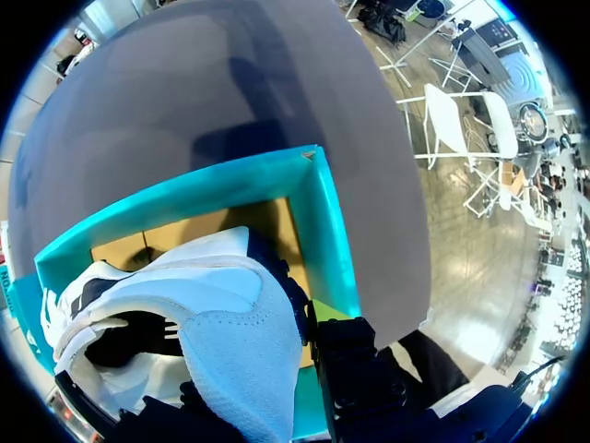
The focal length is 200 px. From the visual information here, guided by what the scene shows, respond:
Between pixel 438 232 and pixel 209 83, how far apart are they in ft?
5.374

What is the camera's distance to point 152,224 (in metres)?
0.189

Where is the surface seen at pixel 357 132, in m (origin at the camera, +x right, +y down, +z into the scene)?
(0.096, -0.142, 0.261)

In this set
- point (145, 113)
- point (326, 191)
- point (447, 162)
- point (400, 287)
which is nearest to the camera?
point (326, 191)

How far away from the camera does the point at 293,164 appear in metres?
0.117

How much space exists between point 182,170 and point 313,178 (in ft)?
0.644

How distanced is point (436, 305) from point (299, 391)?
176.0cm

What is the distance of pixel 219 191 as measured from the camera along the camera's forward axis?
139 millimetres

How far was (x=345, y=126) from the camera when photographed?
257 millimetres

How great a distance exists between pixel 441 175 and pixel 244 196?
5.389 ft

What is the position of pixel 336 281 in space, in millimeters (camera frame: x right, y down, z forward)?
(31, 40, 135)

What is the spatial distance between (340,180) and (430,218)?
1347 millimetres

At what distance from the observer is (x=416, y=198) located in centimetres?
28.7

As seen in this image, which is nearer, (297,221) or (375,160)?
(297,221)

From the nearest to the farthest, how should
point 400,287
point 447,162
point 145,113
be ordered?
1. point 145,113
2. point 400,287
3. point 447,162

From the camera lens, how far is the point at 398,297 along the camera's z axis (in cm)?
29.3

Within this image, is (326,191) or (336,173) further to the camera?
(336,173)

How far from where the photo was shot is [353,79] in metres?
0.256

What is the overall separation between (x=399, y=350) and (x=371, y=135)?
1.782 m

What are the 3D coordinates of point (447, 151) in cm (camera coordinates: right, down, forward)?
(127.4, -61.3, 115.4)

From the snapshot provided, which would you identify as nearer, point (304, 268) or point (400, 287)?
point (304, 268)

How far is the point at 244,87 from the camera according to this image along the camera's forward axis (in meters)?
0.230

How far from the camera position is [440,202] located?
121.2 cm
